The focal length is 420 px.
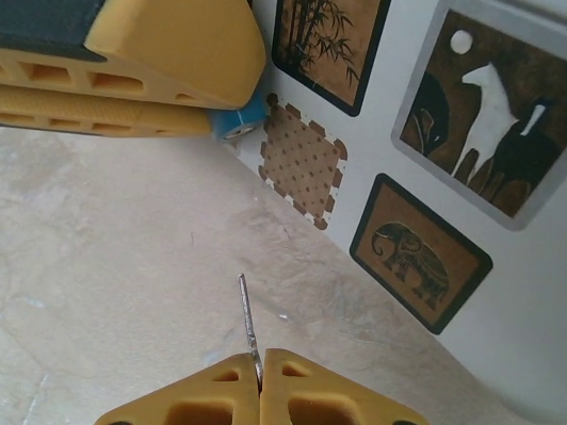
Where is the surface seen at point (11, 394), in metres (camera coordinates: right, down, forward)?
(-0.122, 0.082, 0.177)

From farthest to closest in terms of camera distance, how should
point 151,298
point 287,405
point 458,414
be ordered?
1. point 151,298
2. point 458,414
3. point 287,405

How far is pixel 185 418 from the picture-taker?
72 mm

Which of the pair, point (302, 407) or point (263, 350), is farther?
point (263, 350)

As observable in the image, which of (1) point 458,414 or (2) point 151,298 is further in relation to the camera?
(2) point 151,298

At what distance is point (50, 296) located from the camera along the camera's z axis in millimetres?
199

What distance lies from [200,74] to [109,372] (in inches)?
5.83

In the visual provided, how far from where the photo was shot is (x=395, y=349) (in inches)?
6.26

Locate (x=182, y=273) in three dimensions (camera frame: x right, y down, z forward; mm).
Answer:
(-47, 28, 192)

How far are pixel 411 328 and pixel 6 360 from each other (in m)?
0.182

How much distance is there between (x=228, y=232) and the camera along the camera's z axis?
198 mm

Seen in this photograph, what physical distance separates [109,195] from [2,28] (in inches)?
7.18

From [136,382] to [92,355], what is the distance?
27 millimetres

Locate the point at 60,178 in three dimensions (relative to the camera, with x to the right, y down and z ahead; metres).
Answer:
(-0.131, -0.020, 0.237)

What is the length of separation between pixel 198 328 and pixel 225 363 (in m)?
0.098

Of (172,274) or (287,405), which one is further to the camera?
(172,274)

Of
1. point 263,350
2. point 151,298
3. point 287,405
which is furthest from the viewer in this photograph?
point 151,298

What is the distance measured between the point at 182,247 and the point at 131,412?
5.38 inches

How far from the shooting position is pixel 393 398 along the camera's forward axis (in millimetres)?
151

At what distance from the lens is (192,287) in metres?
0.187

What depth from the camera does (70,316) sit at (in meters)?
0.191

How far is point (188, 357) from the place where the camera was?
172 millimetres

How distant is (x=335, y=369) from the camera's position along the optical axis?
159 millimetres
